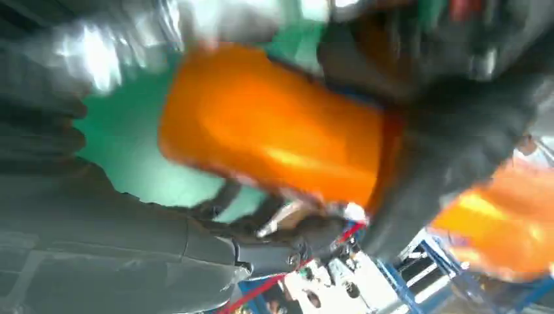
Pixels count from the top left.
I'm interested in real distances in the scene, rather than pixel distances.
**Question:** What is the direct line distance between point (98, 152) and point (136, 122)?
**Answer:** 4.1 centimeters

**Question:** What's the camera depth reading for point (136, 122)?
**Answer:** 24.2 centimeters

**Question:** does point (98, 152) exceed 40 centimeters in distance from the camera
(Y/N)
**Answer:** N

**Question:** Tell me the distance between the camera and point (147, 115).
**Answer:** 24.3 centimeters

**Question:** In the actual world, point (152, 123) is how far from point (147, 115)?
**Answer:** 1.2 centimeters

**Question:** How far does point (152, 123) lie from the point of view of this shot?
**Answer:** 25.3 centimeters

